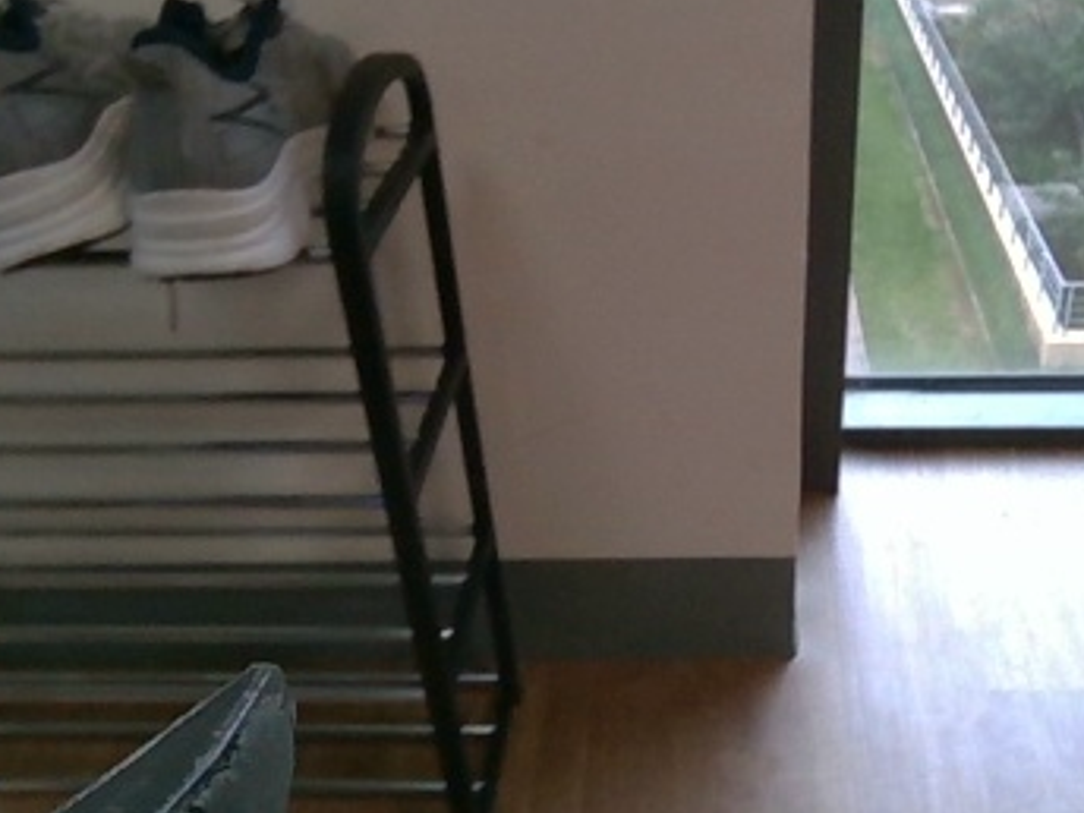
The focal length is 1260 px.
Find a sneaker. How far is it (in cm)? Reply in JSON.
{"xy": [231, 102], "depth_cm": 63.6}
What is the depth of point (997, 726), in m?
1.052
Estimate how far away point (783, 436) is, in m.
0.956
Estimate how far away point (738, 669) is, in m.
1.110
